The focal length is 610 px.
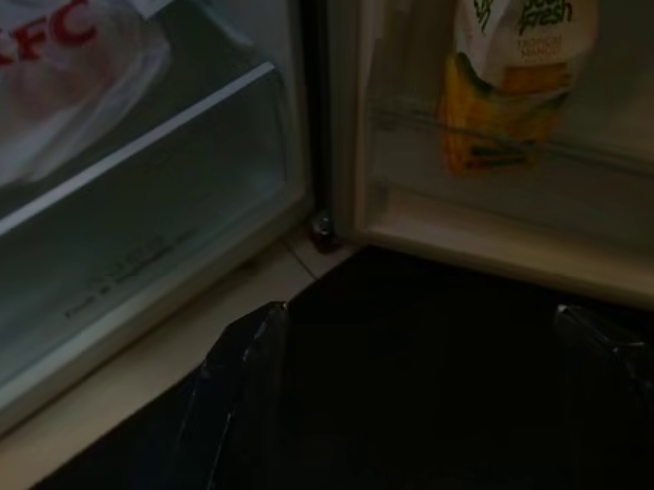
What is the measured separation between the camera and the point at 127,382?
597mm

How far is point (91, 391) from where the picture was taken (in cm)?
59.5

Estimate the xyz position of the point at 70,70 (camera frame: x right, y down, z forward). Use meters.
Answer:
(-0.171, -0.117, 0.418)

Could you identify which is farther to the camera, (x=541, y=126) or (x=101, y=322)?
(x=101, y=322)

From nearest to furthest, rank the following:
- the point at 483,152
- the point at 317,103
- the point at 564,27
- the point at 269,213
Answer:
the point at 564,27
the point at 483,152
the point at 317,103
the point at 269,213

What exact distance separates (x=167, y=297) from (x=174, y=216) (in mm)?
87

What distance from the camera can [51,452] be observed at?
0.571 metres

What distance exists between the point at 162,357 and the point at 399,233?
0.262 meters

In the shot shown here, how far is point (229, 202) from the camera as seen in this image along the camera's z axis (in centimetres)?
57.9

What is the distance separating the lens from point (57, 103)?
0.423m

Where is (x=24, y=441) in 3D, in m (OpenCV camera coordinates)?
(-0.279, 0.182, 0.576)

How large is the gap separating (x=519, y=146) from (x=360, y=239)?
275 mm

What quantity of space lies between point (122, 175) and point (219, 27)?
0.142 meters

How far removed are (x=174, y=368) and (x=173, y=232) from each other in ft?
0.468

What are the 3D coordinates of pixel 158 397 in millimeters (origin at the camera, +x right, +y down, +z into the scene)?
(-161, 146, 589)

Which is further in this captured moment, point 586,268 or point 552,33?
point 586,268

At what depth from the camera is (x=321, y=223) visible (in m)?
0.627

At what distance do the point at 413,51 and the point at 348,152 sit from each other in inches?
4.46

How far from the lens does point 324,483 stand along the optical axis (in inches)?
21.31

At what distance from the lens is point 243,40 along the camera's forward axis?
0.482 m

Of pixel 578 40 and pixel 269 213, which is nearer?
pixel 578 40

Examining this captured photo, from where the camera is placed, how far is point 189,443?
7.0 cm

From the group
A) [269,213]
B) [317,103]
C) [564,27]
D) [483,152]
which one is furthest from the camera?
[269,213]
